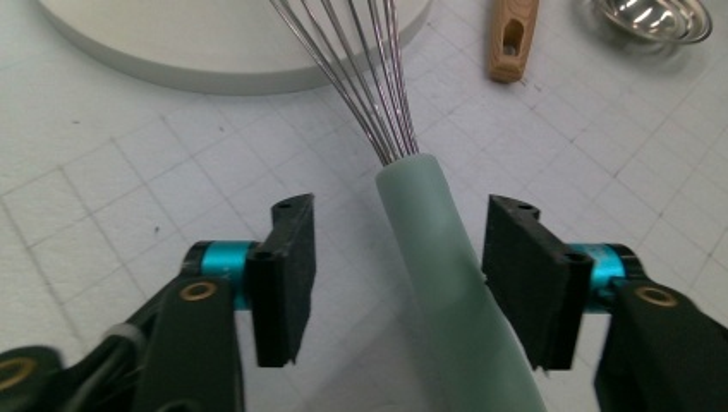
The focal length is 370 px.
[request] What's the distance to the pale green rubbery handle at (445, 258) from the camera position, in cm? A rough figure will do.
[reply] About 10cm
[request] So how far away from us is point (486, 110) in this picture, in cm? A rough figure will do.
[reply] About 17cm
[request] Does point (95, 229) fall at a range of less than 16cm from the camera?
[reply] Yes
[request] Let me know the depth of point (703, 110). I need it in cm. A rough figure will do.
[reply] About 20cm
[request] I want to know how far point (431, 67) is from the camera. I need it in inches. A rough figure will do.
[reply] About 7in
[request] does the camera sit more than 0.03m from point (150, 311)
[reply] Yes
